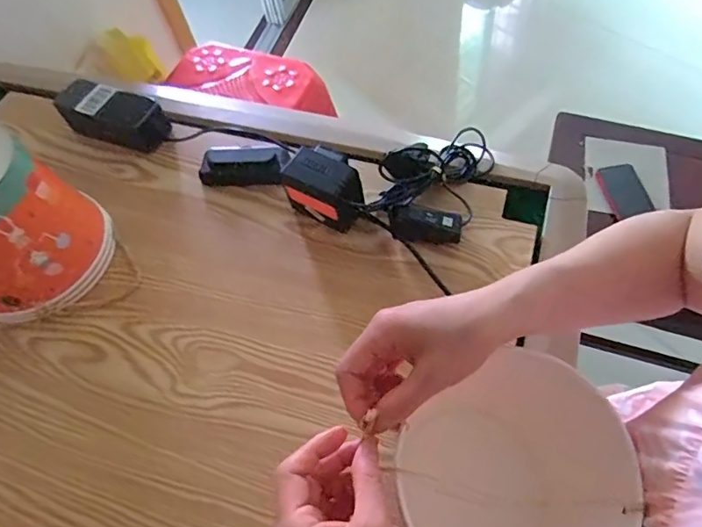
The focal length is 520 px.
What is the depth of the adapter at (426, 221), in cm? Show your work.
Endpoints: (387, 214), (465, 223)
Real size ≈ 8.6 cm
Apparent size = √((465 - 387)² + (223 - 214)²) = 79 px
Depth = focal length · real size / apparent size = 520 · 8.6 / 79 = 56.6 cm
